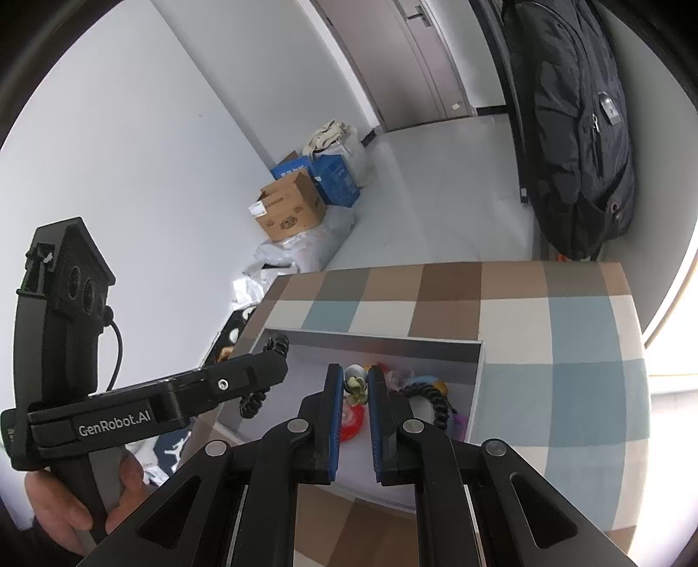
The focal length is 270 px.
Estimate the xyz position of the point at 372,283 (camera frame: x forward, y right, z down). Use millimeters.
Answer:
(301, 18, -22)

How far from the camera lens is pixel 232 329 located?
1.028 m

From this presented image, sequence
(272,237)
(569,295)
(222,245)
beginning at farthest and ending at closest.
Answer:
1. (272,237)
2. (222,245)
3. (569,295)

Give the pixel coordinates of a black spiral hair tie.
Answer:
[278, 344]

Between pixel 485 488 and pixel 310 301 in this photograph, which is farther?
pixel 310 301

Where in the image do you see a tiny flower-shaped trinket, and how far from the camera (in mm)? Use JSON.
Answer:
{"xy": [355, 384], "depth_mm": 120}

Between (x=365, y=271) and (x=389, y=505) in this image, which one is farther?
(x=365, y=271)

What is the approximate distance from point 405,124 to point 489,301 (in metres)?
2.422

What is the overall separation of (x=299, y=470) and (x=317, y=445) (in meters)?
0.011

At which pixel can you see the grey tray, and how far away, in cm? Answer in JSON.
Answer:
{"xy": [375, 342], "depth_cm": 17.8}

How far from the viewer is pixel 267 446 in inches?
2.73

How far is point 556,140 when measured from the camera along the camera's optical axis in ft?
0.730

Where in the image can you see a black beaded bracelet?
(437, 398)

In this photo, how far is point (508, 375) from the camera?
17.1cm

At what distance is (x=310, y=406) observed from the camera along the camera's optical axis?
94 millimetres

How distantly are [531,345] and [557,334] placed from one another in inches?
0.99

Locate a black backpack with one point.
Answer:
(575,131)

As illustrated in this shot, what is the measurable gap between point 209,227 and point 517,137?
1221mm

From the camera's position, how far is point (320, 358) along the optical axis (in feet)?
0.784

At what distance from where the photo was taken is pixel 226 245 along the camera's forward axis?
1.044m

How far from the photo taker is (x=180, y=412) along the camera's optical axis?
0.249ft

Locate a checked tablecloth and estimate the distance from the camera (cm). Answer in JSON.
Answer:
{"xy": [568, 331], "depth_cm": 16.4}

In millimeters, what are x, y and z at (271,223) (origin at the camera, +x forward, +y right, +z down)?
(1103, -371, -350)
